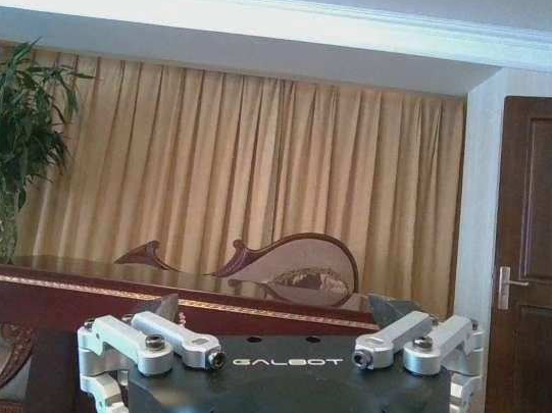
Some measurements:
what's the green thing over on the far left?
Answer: a leafy plant
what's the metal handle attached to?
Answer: the brown door
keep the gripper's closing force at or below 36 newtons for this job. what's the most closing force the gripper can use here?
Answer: 36 newtons
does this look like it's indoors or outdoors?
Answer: indoors
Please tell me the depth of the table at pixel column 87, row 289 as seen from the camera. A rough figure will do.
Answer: It's 1.0 m away.
